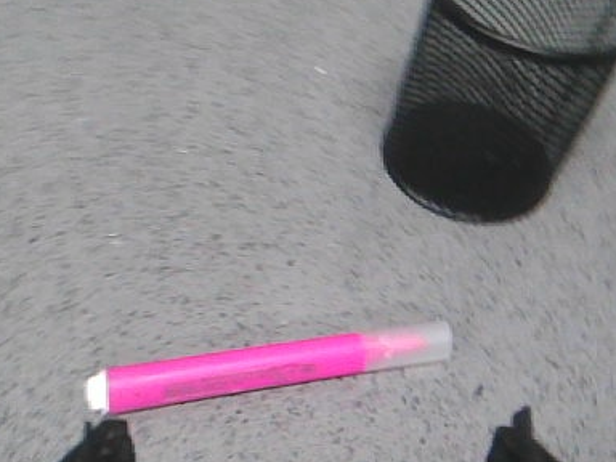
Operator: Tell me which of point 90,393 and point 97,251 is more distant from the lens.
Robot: point 97,251
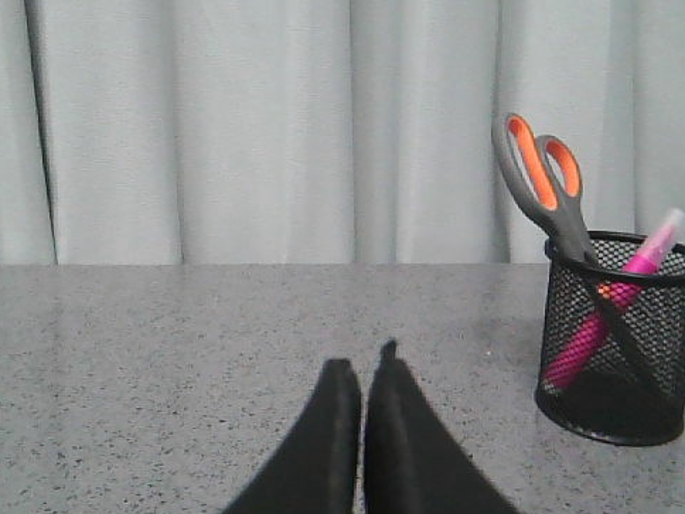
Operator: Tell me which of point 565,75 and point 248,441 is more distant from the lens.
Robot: point 565,75
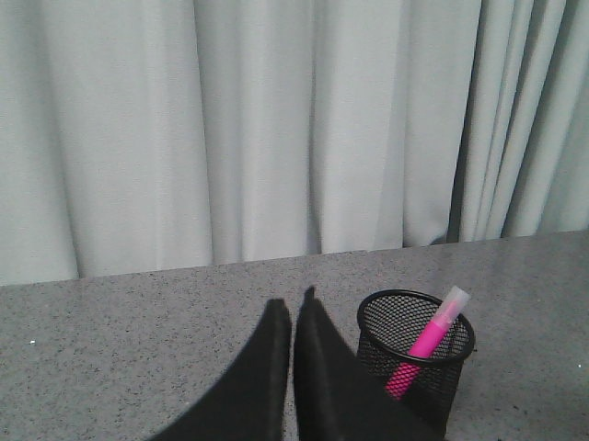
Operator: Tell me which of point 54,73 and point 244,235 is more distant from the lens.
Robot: point 244,235
